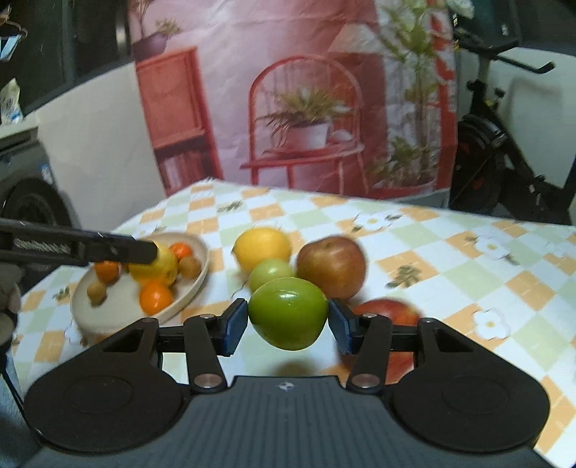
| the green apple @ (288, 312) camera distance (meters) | 0.126 |
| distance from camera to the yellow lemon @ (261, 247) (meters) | 0.267 |
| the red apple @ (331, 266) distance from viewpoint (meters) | 0.219 |
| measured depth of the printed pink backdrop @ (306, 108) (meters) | 0.817 |
